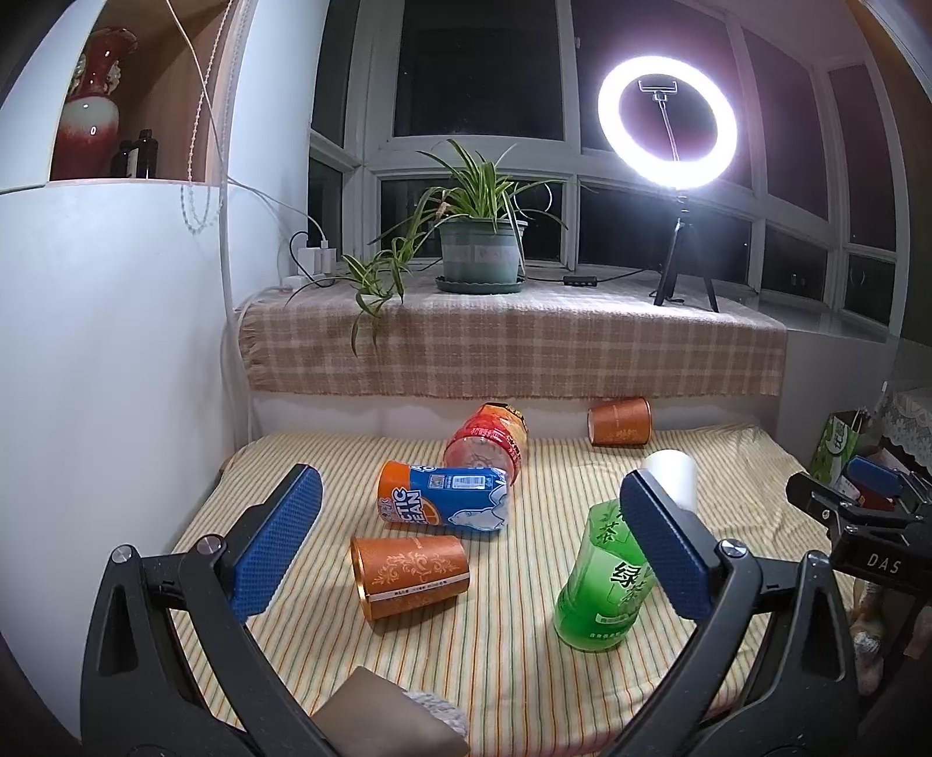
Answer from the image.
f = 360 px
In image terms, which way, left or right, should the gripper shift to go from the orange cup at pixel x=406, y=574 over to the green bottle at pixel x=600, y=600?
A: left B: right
B
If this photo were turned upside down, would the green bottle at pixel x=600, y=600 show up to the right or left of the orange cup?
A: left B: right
A
